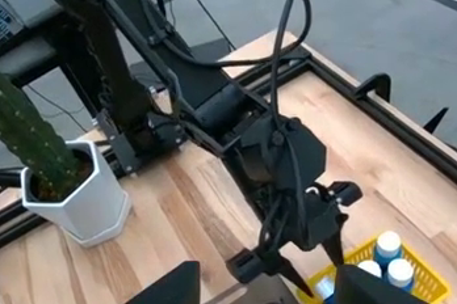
[INFO] fingers to the small teal bottle at (388, 245) forward along the tool axis (cm): 36.3
[INFO] forward distance from the fingertips along the gripper's axis to the white cap at (399, 271) (cm): 33.2
[INFO] the small teal bottle at (388, 245) lateral offset from the gripper axis (cm): right 17.8
[INFO] the white cap at (399, 271) side relative to gripper (left/right): right
